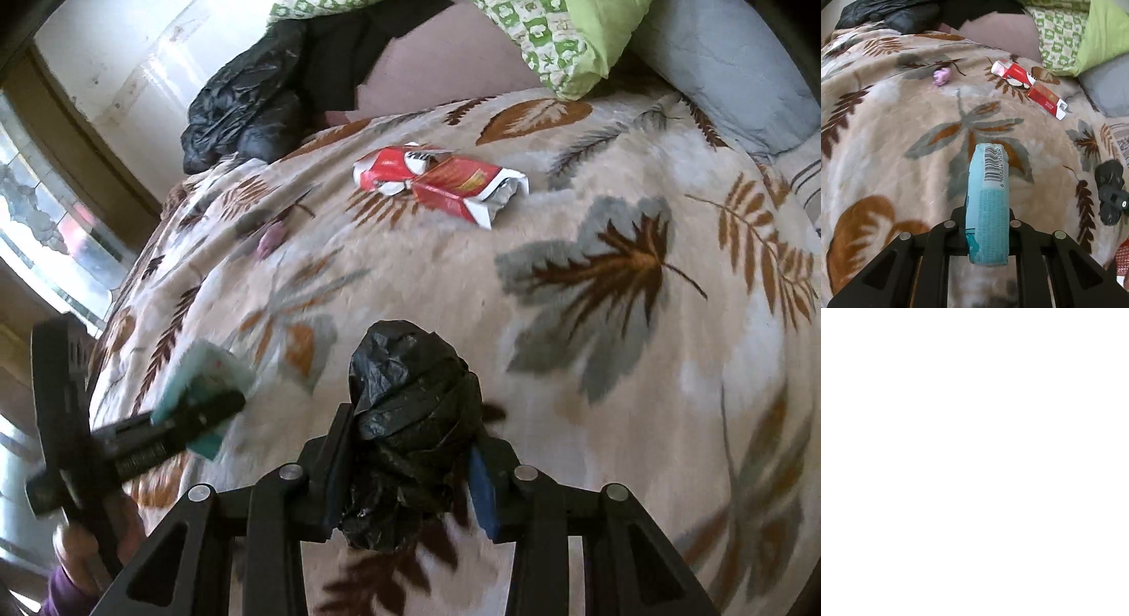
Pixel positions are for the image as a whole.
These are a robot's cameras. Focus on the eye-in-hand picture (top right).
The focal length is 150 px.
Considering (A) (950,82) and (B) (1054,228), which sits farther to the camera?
(A) (950,82)

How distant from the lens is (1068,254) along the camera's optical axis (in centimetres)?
4.6

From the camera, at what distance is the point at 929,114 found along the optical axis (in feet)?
0.55

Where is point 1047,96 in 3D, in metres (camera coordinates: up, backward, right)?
(0.115, -0.249, 0.143)

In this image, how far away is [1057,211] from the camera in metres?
0.14

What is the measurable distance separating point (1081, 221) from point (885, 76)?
363 millimetres

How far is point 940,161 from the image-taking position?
0.14 metres

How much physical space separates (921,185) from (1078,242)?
0.20 metres

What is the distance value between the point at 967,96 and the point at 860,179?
0.566 ft

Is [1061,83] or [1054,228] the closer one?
[1054,228]

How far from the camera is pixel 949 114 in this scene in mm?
176

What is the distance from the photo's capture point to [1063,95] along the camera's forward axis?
331 mm

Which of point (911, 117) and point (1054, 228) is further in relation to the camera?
point (911, 117)

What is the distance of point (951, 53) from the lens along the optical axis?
273 millimetres

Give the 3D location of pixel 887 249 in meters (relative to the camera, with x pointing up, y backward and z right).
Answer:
(-0.047, -0.052, -0.045)

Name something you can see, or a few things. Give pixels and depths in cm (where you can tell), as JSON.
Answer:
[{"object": "grey pillow", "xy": [1120, 90]}, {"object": "light blue tissue pack", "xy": [988, 196], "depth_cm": 7.1}, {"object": "small pink paper wad", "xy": [942, 76], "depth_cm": 18.9}, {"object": "green patterned pillow", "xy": [1077, 33]}, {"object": "leaf-patterned blanket", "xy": [876, 123], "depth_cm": 13.6}]

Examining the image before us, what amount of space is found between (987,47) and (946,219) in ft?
1.56

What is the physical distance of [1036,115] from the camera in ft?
0.77
